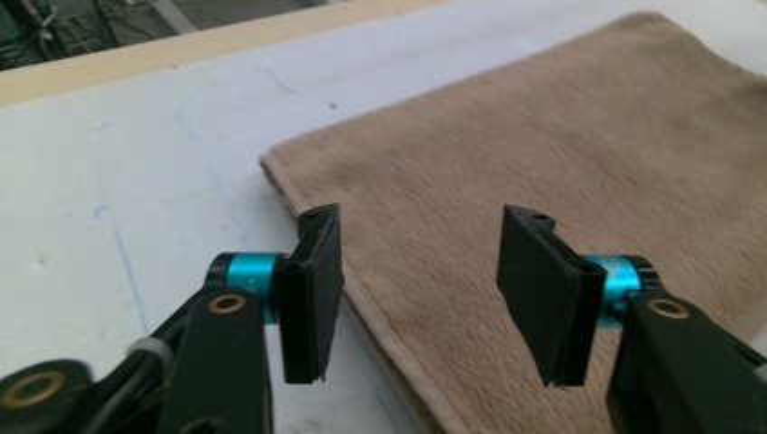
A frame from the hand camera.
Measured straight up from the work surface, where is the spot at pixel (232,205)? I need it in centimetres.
Its height is 0.0 centimetres.
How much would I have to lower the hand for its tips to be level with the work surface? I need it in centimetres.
I'd estimate 7.6 centimetres.
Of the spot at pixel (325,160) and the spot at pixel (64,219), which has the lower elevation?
It's the spot at pixel (64,219).
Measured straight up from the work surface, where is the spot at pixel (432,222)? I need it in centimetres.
Its height is 2.1 centimetres.
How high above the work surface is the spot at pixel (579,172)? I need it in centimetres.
Its height is 2.3 centimetres.
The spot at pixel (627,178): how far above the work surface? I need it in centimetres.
It's 2.3 centimetres up.
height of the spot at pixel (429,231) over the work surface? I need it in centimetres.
It's 2.1 centimetres up.
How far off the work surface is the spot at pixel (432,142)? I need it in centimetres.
It's 2.4 centimetres up.
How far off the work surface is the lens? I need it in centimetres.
The camera is at 16.9 centimetres.
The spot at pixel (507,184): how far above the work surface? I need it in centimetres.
It's 2.2 centimetres up.
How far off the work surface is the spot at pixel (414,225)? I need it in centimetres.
It's 2.1 centimetres up.
